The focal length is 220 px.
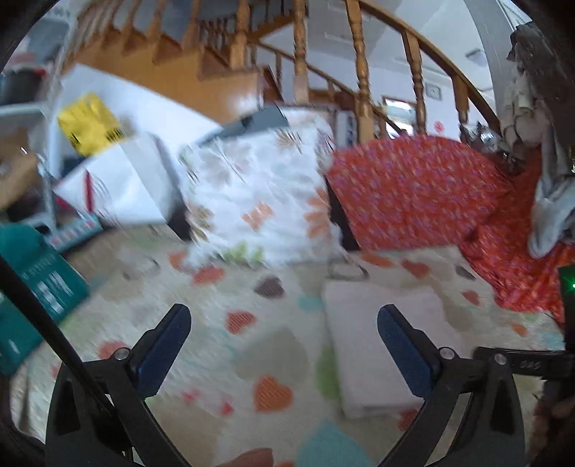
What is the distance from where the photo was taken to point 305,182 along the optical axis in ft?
1.832

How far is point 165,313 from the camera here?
371 mm

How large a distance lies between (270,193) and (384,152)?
360 millimetres

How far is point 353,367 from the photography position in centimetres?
24.1

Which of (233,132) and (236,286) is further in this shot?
(233,132)

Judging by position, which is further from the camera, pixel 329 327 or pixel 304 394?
pixel 329 327

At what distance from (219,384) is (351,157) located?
0.626 meters

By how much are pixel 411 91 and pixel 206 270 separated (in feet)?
18.233

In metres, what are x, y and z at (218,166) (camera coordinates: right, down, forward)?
(-0.192, -0.215, 0.597)

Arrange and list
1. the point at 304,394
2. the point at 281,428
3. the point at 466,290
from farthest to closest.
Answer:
the point at 466,290
the point at 304,394
the point at 281,428

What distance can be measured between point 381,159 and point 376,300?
0.414 metres

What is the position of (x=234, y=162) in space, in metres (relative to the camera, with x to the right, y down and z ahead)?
(-0.141, -0.219, 0.585)

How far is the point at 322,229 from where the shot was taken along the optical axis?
0.577 meters

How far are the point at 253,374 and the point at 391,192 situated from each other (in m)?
0.602

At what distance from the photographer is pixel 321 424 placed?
0.638ft

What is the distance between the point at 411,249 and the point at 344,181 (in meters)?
0.314

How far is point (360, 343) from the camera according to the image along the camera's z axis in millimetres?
275

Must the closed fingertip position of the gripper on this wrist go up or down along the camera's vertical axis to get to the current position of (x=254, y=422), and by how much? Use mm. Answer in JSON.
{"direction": "down", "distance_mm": 185}

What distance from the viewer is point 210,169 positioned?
0.604 m

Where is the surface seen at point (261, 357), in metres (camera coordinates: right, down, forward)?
(-0.036, 0.181, 0.308)

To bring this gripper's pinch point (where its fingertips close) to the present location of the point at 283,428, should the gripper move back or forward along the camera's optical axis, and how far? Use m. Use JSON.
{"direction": "forward", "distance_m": 0.061}

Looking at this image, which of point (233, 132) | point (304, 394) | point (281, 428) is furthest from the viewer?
point (233, 132)

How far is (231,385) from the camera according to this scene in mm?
252

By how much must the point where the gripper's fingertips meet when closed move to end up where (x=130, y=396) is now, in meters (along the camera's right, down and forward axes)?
(-0.045, 0.011, -0.090)

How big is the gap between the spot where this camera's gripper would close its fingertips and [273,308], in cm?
31.0

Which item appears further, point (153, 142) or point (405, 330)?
point (153, 142)

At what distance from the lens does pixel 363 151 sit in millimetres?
578
